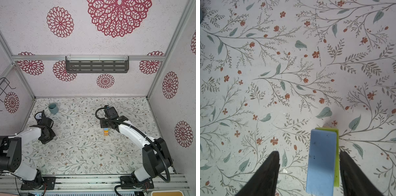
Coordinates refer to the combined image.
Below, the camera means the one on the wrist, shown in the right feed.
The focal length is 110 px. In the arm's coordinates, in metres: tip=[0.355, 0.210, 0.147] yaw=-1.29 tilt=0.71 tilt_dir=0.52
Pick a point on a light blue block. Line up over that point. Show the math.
Light blue block: at (321, 161)
Going straight down, the gripper lands at: (313, 149)
Error right in the image ≈ 0.009 m
Error up in the image ≈ -0.011 m
Image right, in the arm's axes = (cos(yaw), sin(yaw)) = (cos(-1.29), sin(-1.29)) = (0.277, -0.961)
Image up, in the arm's axes = (-sin(yaw), cos(yaw)) = (0.961, 0.277)
Move = error right × image right + error up × image up = 0.009 × (0.277, -0.961) + (-0.011) × (0.961, 0.277) = (-0.008, -0.012) m
Goal = tip + move = (0.355, 0.210) + (-0.008, -0.012) = (0.347, 0.198) m
Length of the move = √((-0.008)² + (-0.012)²) = 0.014 m
Lined up to begin with (within 0.02 m)? 0.014 < 0.02, so yes
